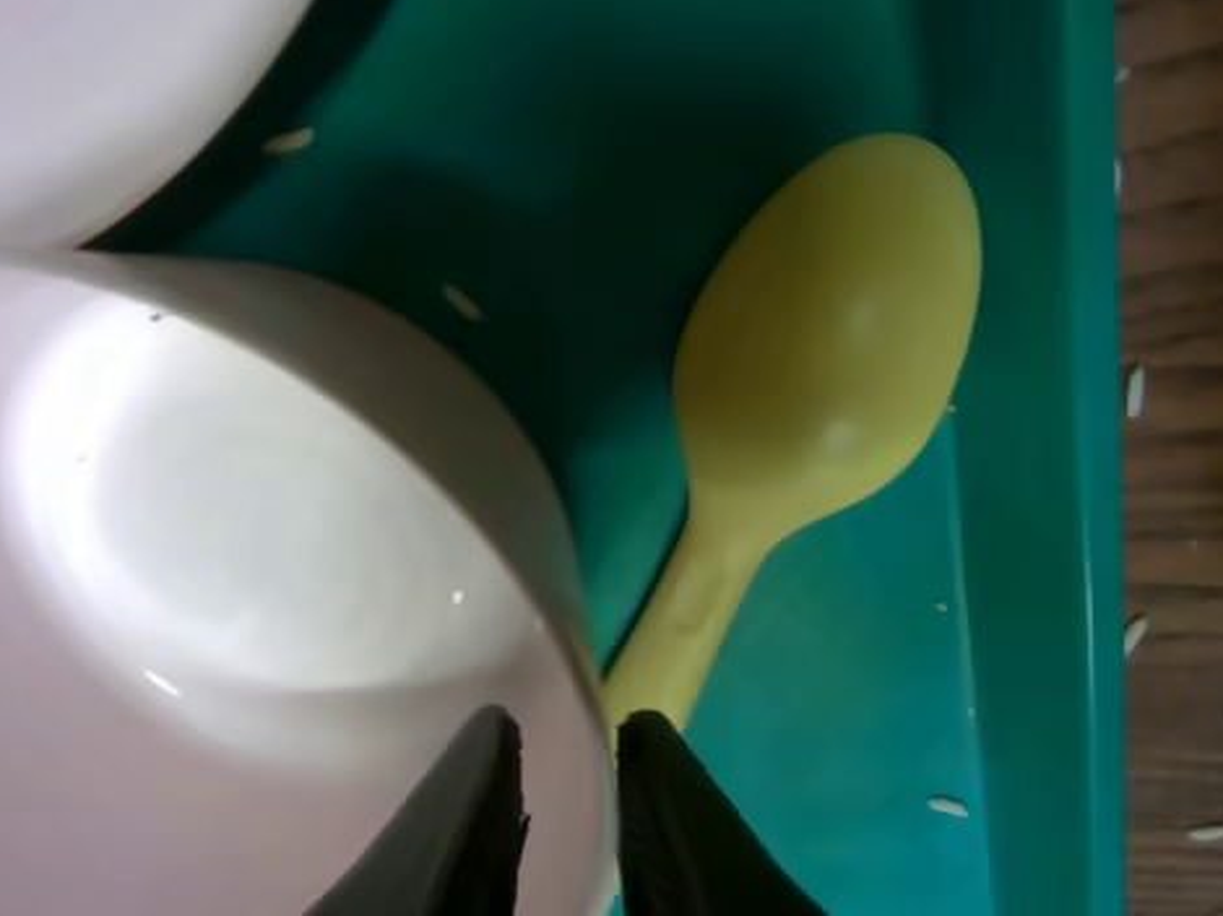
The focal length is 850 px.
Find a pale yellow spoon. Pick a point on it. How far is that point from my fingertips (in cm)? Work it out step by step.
Where the fingertips would meet: at (562, 753), depth ≈ 9.5 cm
Pale yellow spoon: at (813, 407), depth ≈ 10.7 cm
Ahead = object depth − fingertip depth = 10.7 − 9.5 = 1.2 cm
Right of the fingertips ≈ 3.2 cm
Down from the fingertips ≈ -3.9 cm
Straight-line distance = √(ahead² + right² + down²) = √(1.2² + 3.2² + (-3.9)²) = 5.2 cm
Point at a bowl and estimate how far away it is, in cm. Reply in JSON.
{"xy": [131, 552], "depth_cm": 13.2}
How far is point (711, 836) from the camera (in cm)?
6.4
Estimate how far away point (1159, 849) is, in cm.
14.0
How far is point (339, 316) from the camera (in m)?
0.111
